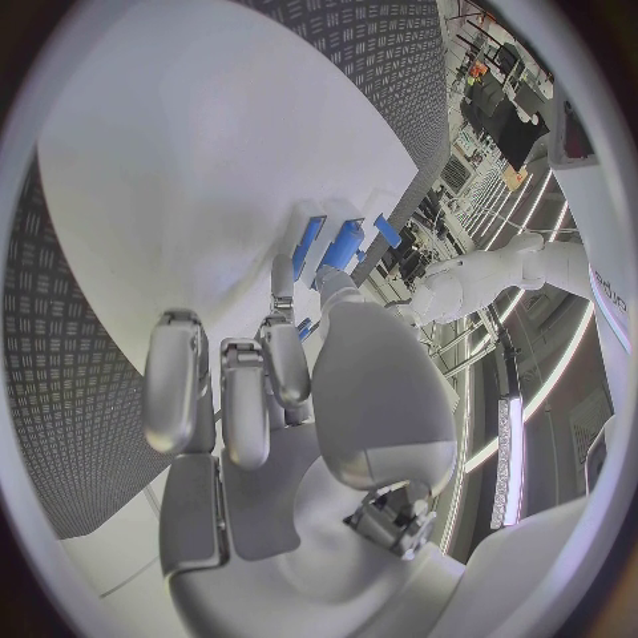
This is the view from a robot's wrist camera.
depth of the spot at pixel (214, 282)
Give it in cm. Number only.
9.0

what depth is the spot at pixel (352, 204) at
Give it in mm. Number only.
142

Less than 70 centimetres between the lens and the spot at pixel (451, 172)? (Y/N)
N

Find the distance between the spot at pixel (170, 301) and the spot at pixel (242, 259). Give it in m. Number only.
0.043

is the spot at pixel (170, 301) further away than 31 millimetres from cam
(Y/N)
Y

